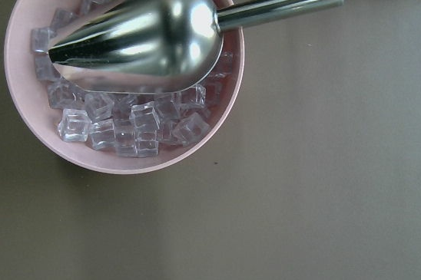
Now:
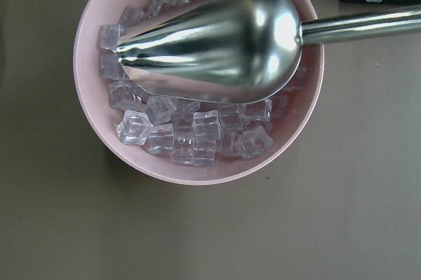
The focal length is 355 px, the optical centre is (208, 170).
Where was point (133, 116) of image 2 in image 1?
[71, 114]
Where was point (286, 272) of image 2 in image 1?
[241, 251]
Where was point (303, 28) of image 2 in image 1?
[218, 14]
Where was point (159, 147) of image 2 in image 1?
[103, 142]
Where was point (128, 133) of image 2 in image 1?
[67, 131]
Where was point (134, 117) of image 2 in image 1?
[72, 115]
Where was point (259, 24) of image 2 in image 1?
[176, 15]
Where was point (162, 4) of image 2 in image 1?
[90, 4]
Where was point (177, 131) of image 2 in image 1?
[118, 125]
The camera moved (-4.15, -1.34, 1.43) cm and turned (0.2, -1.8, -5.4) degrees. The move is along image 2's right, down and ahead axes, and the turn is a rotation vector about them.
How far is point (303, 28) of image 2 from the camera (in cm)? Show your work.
Match in image 1: (218, 14)
Lens distortion: small
Corrected for the turn = (218, 14) rotated by (-0.2, 1.8, 5.4) degrees = (244, 17)
Shift in x = 244 − 303 = -59 px
Pixels from centre = 244 − 208 = 36 px
Depth = (focal length × move right − pixels from centre × move ahead) ÷ shift = (355 × (-4.15) − 36 × 1.43) ÷ (-59) = (-1473.25 − 51.48) ÷ (-59) = -1524.73 ÷ (-59) = 25.8 cm
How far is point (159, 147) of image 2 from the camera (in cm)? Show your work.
Match in image 1: (103, 142)
Lens distortion: small
Corrected for the turn = (103, 142) rotated by (-0.2, 1.8, 5.4) degrees = (118, 134)
Shift in x = 118 − 159 = -41 px
Pixels from centre = 118 − 208 = -90 px
Depth = (focal length × move right − pixels from centre × move ahead) ÷ shift = (355 × (-4.15) − (-90) × 1.43) ÷ (-41) = (-1473.25 − (-128.7)) ÷ (-41) = -1344.55 ÷ (-41) = 32.8 cm
